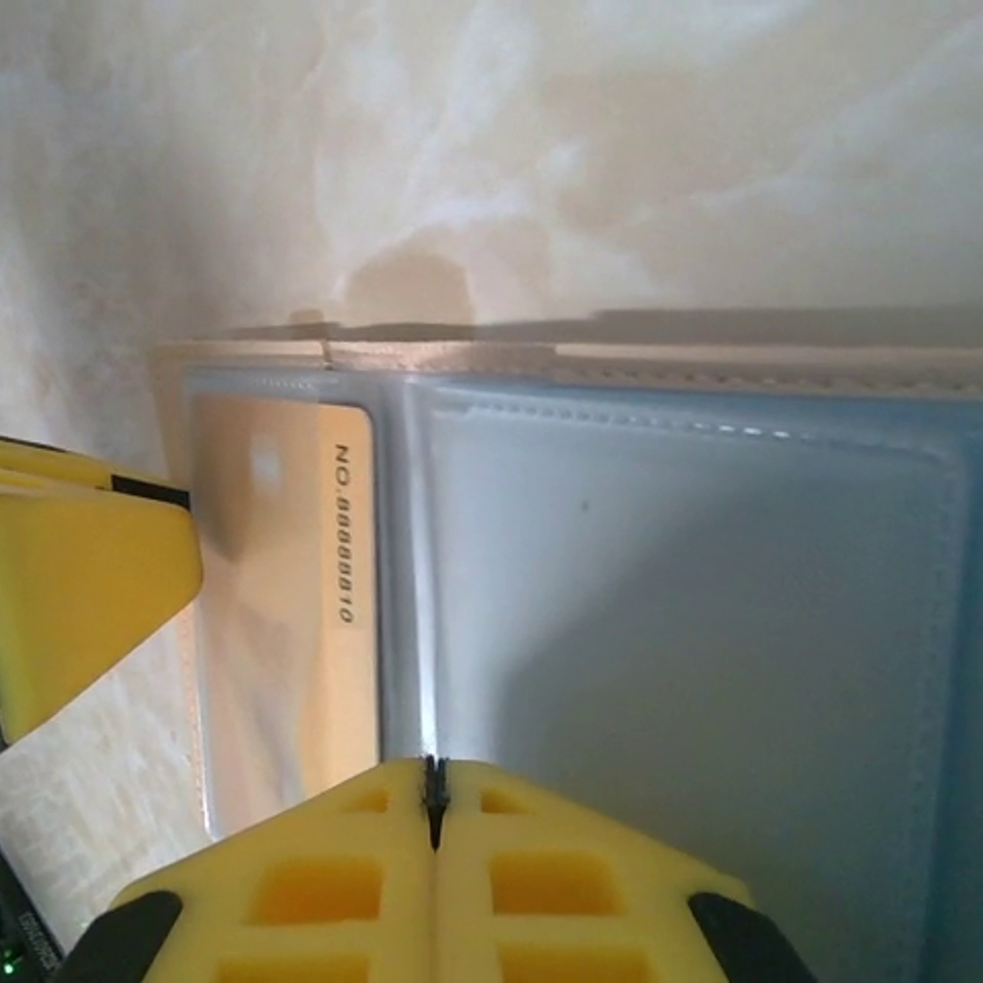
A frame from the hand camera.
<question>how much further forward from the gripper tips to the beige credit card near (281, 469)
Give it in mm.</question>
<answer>That'd be 51 millimetres.</answer>
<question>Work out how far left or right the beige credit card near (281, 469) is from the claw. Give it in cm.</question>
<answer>From here, 2.5 centimetres left.</answer>
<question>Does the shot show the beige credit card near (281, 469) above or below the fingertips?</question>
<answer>The beige credit card near (281, 469) appears above the fingertips in the shot.</answer>
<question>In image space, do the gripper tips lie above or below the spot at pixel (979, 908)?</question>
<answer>In the shot, the gripper tips are above the spot at pixel (979, 908).</answer>
